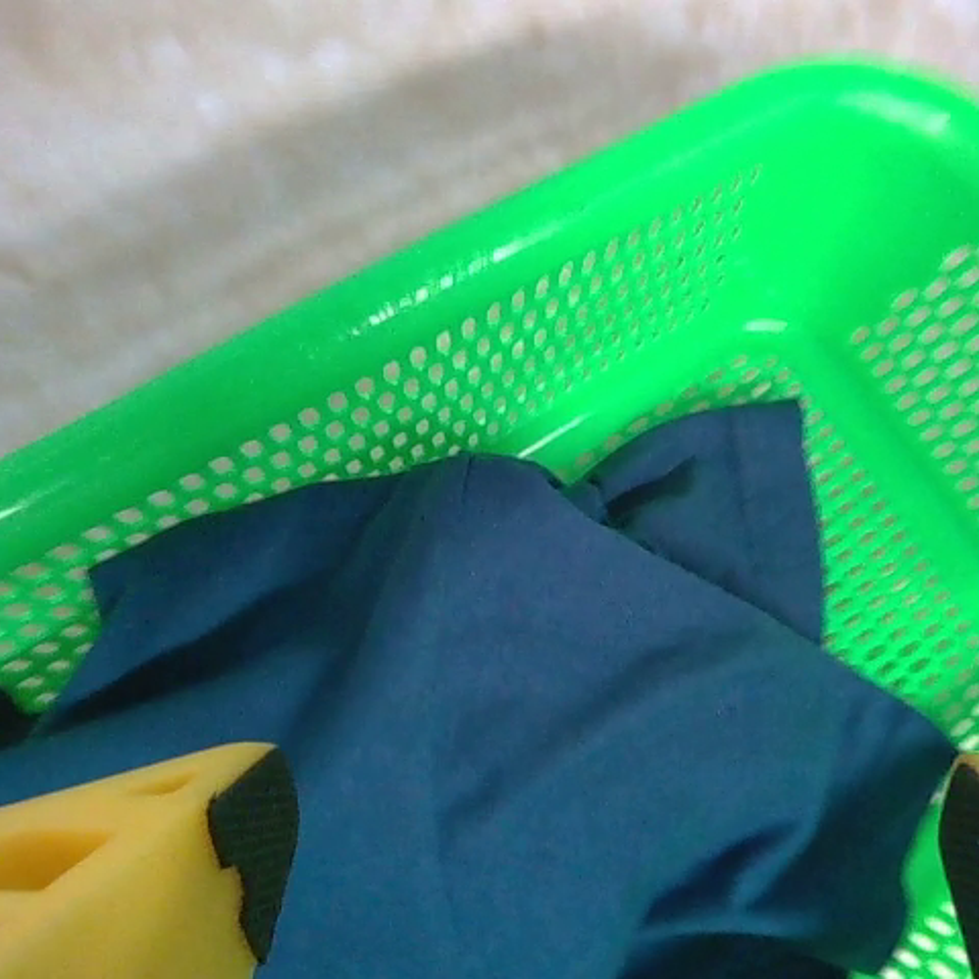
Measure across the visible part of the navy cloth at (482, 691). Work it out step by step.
Physical size ≈ 23.4 cm
Endpoints: (68, 691), (878, 691)
Size in pixels = 878 - 68 = 810 px
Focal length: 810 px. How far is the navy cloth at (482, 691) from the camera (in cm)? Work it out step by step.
Distance from the camera = focal length × physical size / size in pixels = 810 × 23.4 / 810 = 23.4 cm
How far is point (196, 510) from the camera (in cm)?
20.7
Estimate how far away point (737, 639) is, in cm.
24.9
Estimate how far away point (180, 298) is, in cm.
27.1
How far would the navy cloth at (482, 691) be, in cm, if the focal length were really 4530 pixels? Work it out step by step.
Distance from the camera = focal length × physical size / size in pixels = 4530 × 23.4 / 810 = 130.9 cm
